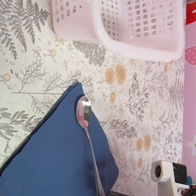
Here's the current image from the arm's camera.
Question: How far is the spot at pixel (46, 139) from me, looking through this camera?
Answer: about 30.9 centimetres

Question: Give me the direct distance from the spot at pixel (46, 139) to the spot at pixel (34, 114).
Answer: about 3.7 centimetres

Question: I'm wondering how far the spot at pixel (17, 99) is from the spot at pixel (155, 120).
Answer: about 41.2 centimetres

Question: Tell me the distance between the camera and the spot at pixel (155, 120).
Answer: about 60.7 centimetres

Question: How far is the spot at pixel (34, 114) from me, looking through this camera?
Answer: about 29.8 centimetres

Question: Which sits in front relative to the camera, the spot at pixel (59, 152) or the spot at pixel (115, 182)?
Answer: the spot at pixel (59, 152)

Question: The spot at pixel (17, 99) — depth?
Answer: about 27.6 centimetres

Question: In this picture, how far from the camera is the spot at pixel (19, 93)?
Answer: about 27.9 centimetres

